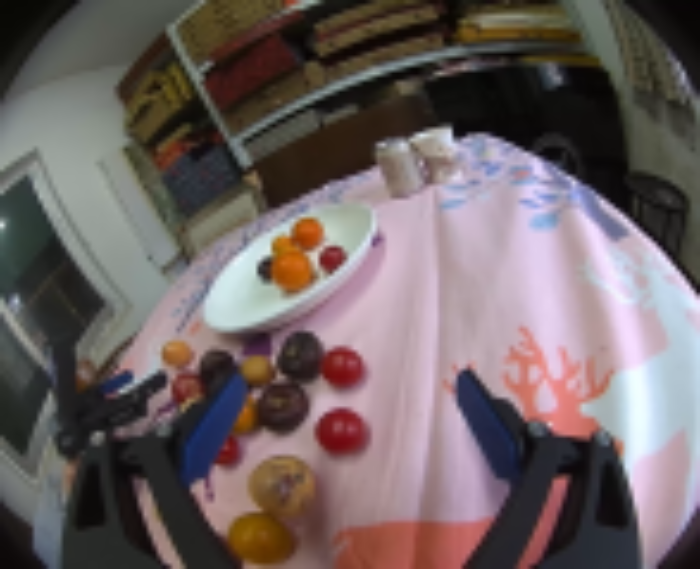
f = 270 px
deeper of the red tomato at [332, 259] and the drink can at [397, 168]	the drink can
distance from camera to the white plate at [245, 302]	34.5 centimetres
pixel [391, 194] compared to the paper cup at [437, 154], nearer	the paper cup at [437, 154]
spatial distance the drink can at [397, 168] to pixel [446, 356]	31.2 centimetres
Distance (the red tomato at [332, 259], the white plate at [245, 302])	14.6 centimetres
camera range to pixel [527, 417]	11.4 centimetres
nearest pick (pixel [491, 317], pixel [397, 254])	pixel [491, 317]
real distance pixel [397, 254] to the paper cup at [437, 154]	19.5 centimetres
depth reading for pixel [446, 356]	16.9 centimetres
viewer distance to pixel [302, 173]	112.5 centimetres
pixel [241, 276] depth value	39.4 centimetres
